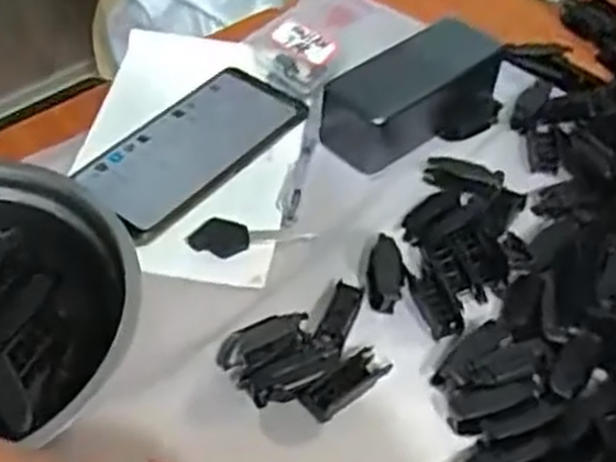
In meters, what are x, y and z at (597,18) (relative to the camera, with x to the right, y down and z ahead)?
(0.222, -0.164, 0.653)

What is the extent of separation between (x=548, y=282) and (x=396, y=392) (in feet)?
0.36

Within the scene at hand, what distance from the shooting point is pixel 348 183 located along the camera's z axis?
536 mm

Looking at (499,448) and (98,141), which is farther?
(98,141)

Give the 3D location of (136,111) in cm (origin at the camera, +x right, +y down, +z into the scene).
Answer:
(-11.8, -8.2, 54.7)

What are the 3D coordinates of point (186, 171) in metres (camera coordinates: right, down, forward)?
(-0.080, -0.040, 0.527)

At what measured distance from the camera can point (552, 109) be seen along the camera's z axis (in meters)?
0.57

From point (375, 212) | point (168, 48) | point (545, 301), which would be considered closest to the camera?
point (545, 301)

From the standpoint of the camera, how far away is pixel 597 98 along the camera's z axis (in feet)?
1.89

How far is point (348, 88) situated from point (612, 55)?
226mm

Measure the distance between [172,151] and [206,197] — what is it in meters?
0.05

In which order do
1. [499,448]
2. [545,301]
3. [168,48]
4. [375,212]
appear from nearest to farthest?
[499,448] → [545,301] → [375,212] → [168,48]

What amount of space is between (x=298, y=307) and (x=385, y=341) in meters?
0.05

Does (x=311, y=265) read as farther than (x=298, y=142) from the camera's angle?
No

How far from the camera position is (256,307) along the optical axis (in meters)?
0.46

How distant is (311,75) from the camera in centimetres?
58.7

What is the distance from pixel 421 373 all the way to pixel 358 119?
0.18m

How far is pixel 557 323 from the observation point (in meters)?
0.45

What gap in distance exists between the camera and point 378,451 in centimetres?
41.2

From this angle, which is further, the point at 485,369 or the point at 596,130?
the point at 596,130

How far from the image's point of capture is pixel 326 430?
0.42 meters

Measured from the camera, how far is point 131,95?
55.1 centimetres

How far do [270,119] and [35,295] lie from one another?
0.21m
